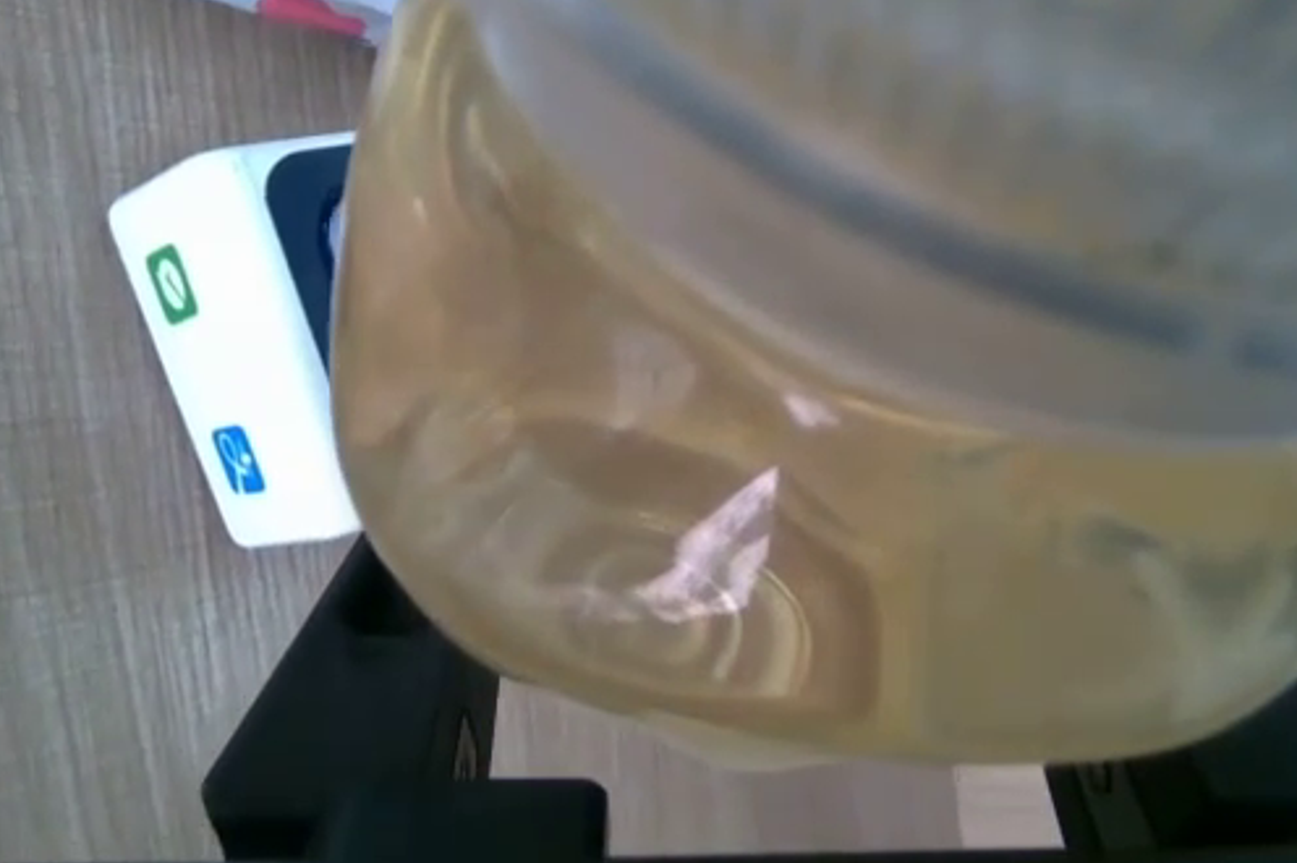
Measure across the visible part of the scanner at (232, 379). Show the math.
Real size ≈ 9.8 cm
Edge pixels: (229, 146), (235, 541)
Size in the image = sqrt((235 - 229)^2 + (541 - 146)^2) = 395 px
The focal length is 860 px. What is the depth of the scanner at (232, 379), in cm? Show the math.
Distance from the camera = focal length * real size / size in the image = 860 * 9.8 / 395 = 21.3 cm
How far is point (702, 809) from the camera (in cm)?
35.6
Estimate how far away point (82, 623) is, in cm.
20.3
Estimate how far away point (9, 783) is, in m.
0.190
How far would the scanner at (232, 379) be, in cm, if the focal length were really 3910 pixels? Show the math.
Distance from the camera = focal length * real size / size in the image = 3910 * 9.8 / 395 = 97.0 cm
